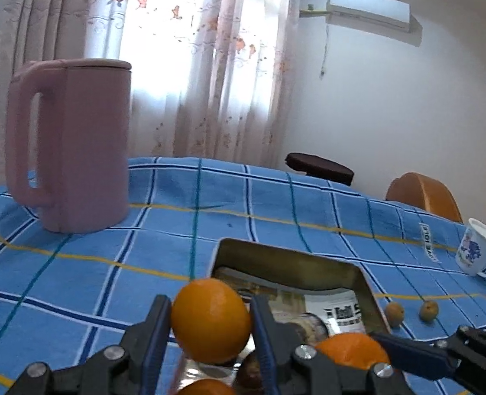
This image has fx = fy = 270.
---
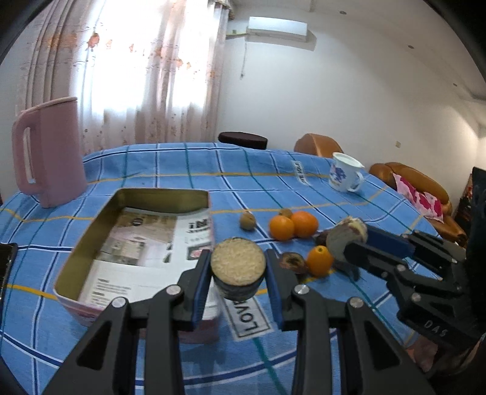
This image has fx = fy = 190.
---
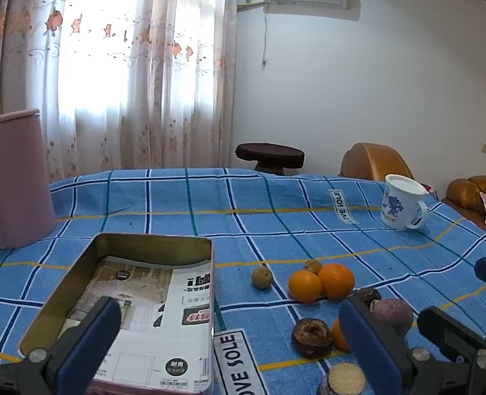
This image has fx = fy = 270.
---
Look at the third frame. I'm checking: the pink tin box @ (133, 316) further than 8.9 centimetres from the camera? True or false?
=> True
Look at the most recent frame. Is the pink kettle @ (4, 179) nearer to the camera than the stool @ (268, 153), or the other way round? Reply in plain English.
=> The pink kettle, it seems.
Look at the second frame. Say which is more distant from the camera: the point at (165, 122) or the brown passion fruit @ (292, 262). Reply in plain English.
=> The point at (165, 122) is the more distant one.
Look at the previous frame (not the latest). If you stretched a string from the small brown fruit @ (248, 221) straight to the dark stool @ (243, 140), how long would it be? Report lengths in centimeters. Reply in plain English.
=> My estimate is 191 centimetres.
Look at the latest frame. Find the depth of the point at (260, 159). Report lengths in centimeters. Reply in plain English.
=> 216 centimetres, roughly.
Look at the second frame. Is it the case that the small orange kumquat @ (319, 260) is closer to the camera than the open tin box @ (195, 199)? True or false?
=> True
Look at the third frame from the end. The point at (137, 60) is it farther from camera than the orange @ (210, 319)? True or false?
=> True
